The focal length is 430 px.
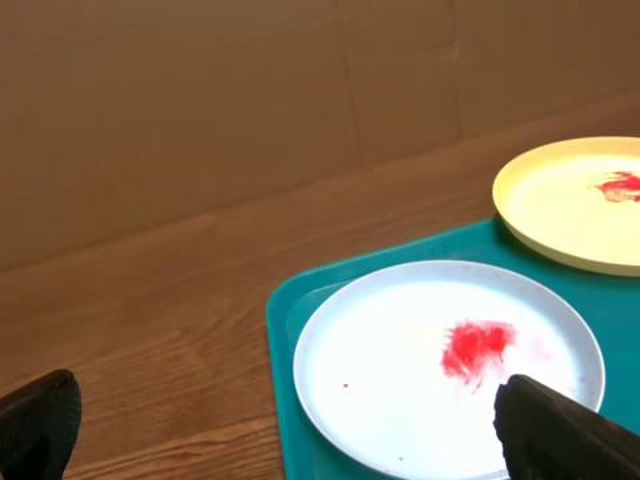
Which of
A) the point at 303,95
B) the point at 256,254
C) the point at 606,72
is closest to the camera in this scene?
the point at 256,254

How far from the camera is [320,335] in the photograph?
1.080ft

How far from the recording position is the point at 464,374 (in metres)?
0.285

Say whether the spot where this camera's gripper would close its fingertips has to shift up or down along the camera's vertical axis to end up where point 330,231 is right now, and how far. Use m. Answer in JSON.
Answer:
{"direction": "up", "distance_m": 0.044}

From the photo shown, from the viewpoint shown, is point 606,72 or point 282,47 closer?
point 282,47

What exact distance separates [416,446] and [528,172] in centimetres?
30.5

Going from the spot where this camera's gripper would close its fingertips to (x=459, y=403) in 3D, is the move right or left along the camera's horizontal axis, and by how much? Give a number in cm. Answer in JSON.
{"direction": "right", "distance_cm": 9.2}

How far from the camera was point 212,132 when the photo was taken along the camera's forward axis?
1.873 ft

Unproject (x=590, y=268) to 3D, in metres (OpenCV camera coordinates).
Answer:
(0.202, 0.022, 0.337)

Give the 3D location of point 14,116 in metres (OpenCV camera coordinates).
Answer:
(-0.384, -0.155, 0.514)

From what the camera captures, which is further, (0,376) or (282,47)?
(282,47)

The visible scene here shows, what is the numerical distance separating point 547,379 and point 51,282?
55.5 centimetres

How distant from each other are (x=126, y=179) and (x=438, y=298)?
44.2 cm

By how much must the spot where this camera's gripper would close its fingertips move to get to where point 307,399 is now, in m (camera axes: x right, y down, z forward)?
(-0.001, 0.069, 0.185)

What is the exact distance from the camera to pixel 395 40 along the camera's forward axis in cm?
56.6

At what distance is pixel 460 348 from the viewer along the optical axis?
0.304 m

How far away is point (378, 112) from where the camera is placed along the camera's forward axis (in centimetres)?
60.3

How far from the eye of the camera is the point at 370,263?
15.87 inches

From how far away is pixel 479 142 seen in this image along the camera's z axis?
2.010 feet

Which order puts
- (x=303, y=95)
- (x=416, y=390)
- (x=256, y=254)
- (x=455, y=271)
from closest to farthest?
(x=416, y=390), (x=455, y=271), (x=256, y=254), (x=303, y=95)

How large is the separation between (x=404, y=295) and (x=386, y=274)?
0.90 inches

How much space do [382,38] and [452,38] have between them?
9.6 cm

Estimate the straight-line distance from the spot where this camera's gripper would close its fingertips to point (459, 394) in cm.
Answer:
21.1

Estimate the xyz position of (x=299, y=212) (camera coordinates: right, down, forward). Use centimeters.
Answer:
(-2.7, -3.4, 54.9)

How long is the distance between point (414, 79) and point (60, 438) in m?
0.597

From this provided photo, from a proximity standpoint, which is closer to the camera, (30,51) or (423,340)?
(423,340)

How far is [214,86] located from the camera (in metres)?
0.546
